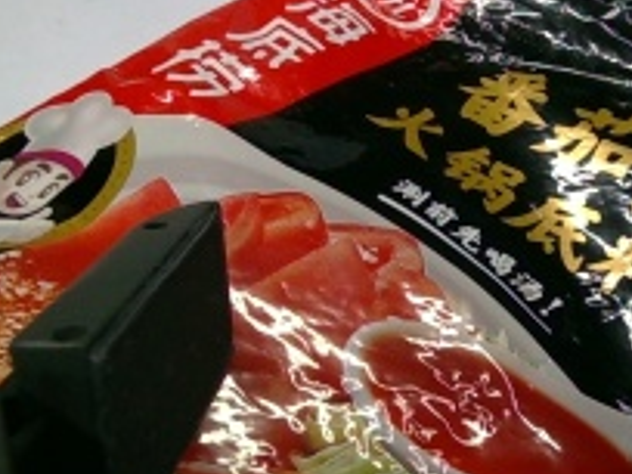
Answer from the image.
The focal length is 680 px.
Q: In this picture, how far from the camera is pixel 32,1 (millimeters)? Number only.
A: 233
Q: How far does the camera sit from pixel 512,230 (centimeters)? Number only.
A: 13.5
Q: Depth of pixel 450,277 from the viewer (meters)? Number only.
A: 0.122
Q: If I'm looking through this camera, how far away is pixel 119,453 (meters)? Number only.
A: 0.068
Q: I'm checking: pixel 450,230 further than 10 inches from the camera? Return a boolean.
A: false
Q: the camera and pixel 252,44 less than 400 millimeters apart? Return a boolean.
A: true
